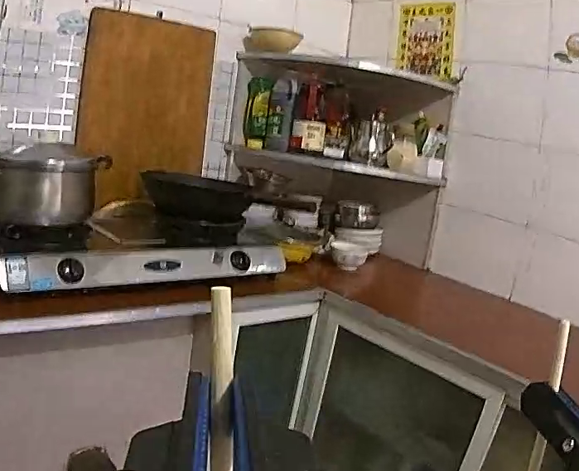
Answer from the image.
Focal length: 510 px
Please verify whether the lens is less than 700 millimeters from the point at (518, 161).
No
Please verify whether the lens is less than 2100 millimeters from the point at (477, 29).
Yes
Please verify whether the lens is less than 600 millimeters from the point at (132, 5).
No
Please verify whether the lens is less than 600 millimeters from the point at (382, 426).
No
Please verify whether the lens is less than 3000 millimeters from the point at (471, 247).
Yes
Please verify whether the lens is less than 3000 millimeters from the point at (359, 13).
Yes
